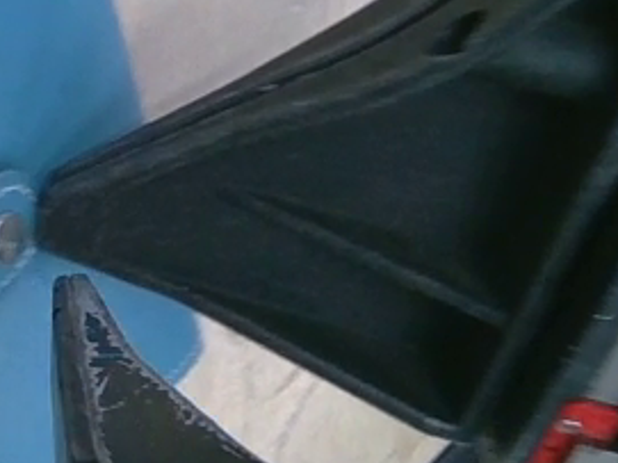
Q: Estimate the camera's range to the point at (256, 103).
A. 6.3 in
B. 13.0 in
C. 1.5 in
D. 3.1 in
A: A
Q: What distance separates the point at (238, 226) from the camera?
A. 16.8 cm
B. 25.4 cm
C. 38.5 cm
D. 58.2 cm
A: A
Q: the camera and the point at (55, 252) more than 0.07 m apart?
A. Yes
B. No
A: A
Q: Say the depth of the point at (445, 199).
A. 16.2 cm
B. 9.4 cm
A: A
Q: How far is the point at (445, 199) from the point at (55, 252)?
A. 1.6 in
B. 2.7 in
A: B
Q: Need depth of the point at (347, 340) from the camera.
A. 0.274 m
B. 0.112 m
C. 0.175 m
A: C
